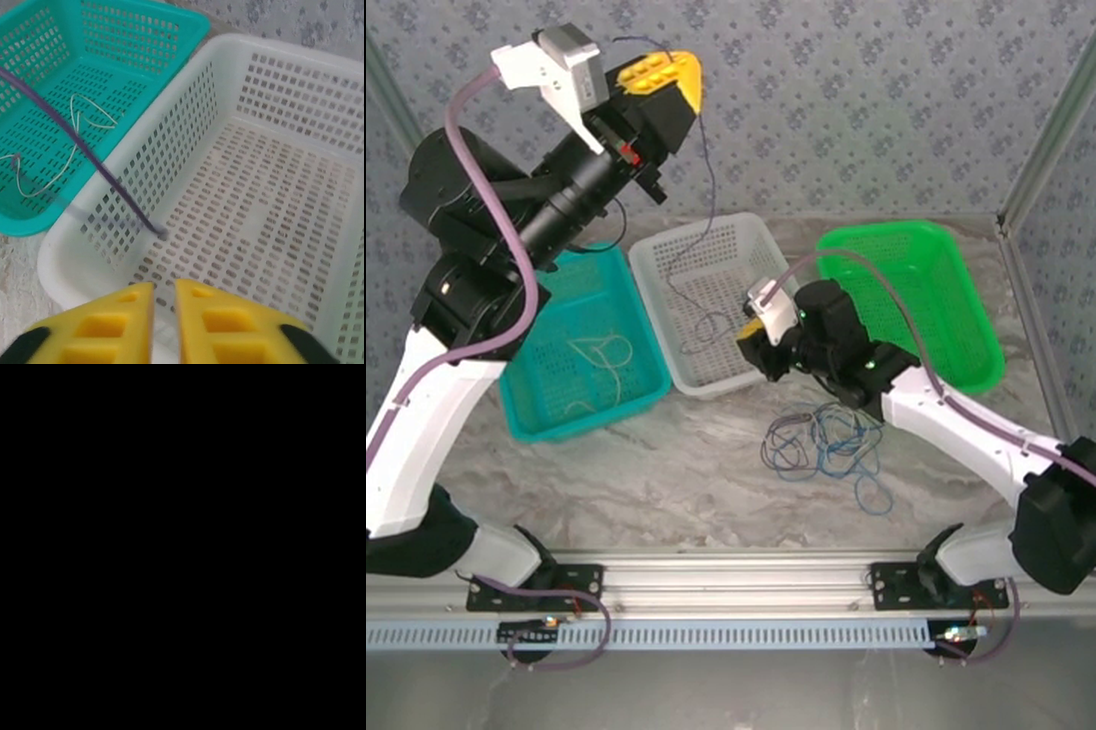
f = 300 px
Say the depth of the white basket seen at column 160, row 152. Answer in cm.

Estimated at 30.5 centimeters.

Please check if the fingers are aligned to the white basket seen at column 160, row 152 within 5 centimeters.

yes

